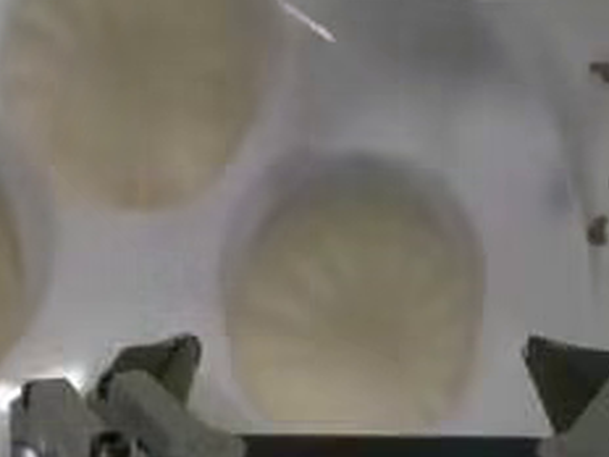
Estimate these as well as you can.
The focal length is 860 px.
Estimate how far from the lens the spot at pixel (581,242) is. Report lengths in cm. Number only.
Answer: 28.7
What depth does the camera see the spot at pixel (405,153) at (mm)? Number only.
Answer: 285
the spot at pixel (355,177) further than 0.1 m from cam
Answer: yes
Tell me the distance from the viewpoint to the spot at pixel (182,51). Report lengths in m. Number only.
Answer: 0.268
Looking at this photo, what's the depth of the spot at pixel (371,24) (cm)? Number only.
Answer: 27.5
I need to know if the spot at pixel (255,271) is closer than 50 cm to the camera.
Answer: yes
